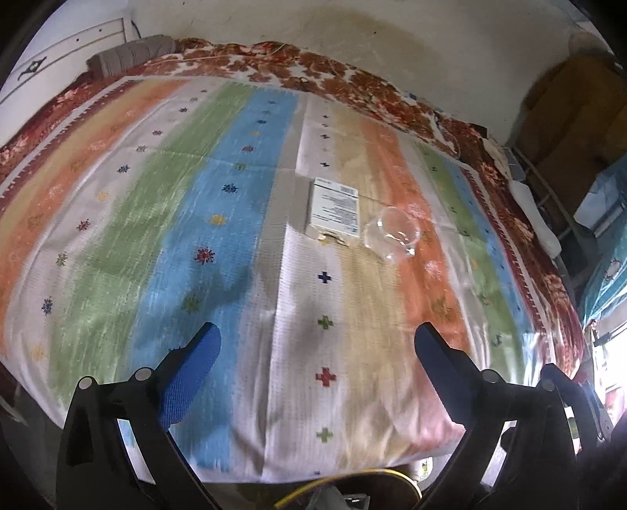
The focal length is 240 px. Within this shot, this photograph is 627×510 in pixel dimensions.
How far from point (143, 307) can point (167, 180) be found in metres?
0.194

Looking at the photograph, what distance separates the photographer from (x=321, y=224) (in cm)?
29.9

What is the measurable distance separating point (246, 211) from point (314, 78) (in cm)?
73.2

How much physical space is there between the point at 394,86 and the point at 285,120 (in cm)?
70.2

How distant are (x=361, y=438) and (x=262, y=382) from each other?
0.382 ft

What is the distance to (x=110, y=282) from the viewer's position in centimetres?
18.9

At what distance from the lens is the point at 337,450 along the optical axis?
0.179 meters

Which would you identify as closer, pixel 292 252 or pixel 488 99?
pixel 292 252

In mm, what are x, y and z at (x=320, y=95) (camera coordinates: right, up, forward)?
(12, 528, 647)

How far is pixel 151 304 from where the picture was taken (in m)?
0.199

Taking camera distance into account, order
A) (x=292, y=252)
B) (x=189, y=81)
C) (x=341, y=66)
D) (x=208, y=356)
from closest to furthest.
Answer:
(x=208, y=356), (x=292, y=252), (x=189, y=81), (x=341, y=66)

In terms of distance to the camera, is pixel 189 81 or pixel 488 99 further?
pixel 488 99

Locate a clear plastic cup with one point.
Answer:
[394, 235]

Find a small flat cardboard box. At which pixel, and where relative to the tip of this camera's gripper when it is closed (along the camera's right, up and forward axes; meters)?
[333, 207], offset (0.023, 0.106, 0.194)

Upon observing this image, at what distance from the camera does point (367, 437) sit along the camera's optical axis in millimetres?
193

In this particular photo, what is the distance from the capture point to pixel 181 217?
0.872 ft

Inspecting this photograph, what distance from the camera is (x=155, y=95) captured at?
412 millimetres

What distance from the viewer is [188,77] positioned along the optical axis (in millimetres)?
507

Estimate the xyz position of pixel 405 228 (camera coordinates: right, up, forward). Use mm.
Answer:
(150, 53, 392)
